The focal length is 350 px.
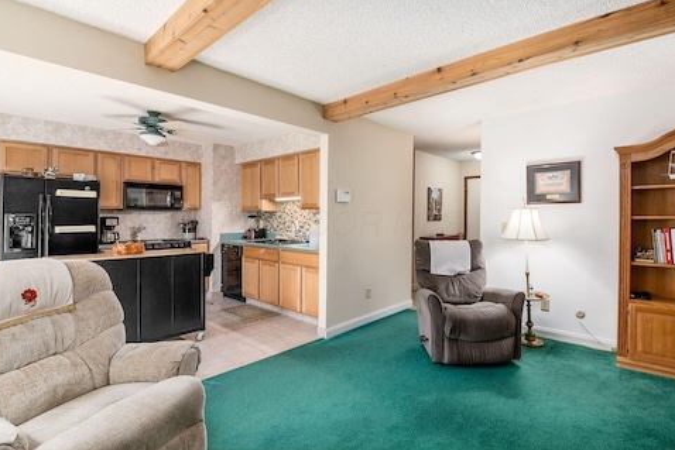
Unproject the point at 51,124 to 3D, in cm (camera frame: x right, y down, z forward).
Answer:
(-358, -128, 489)

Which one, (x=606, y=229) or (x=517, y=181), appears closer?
(x=606, y=229)

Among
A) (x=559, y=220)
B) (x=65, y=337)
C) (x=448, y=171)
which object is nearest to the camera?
(x=65, y=337)

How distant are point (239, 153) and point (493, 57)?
4555 mm

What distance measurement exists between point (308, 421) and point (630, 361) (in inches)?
105

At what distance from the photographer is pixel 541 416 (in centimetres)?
215

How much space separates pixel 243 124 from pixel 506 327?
3727 millimetres

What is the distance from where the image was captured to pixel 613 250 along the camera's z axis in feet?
10.2

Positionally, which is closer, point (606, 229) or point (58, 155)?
point (606, 229)

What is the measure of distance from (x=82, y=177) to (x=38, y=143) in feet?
2.09

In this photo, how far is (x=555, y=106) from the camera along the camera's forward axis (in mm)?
3448

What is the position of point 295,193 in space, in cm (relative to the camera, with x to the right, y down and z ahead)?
(-52, -42, 487)

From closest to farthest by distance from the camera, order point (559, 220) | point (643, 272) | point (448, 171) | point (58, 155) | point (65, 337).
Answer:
point (65, 337)
point (643, 272)
point (559, 220)
point (58, 155)
point (448, 171)

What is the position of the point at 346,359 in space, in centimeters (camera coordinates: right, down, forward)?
(11, 121, 322)

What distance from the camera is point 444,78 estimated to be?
267cm

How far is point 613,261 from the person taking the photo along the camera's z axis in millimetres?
3118

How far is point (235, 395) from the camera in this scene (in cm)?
265

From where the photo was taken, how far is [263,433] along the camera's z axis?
2.16 metres

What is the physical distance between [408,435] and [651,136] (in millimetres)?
3253

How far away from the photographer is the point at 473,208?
6.46 meters

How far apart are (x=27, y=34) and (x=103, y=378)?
1941mm

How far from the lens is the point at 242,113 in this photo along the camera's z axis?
3.12 metres

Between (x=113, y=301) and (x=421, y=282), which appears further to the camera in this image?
(x=421, y=282)
